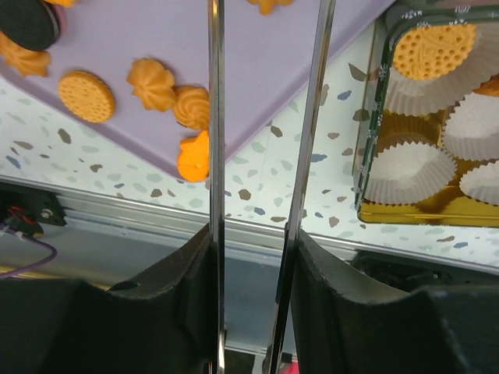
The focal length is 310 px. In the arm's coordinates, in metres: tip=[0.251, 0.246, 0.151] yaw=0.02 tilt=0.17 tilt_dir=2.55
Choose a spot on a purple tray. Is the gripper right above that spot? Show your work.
Purple tray: pixel (110, 33)
Spot straight below the gripper: (278, 93)
Offset right in the picture ≈ -0.130 m
Offset up in the picture ≈ 0.042 m
Picture right, in the arm's axes = (cos(yaw), sin(yaw)) = (cos(0.02), sin(0.02)) = (1.000, 0.020)
Picture up, in the arm's axes = (-sin(yaw), cos(yaw)) = (-0.020, 1.000)
Move = offset right × picture right + offset up × picture up = -0.130 × (1.000, 0.020) + 0.042 × (-0.020, 1.000) = (-0.131, 0.039) m
Goal = tip + move = (0.251, 0.246) + (-0.131, 0.039) = (0.120, 0.285) m
Distance to move = √((-0.131)² + 0.039²) = 0.137 m
Lined up (within 0.02 m)? 0.137 ≥ 0.02, so no
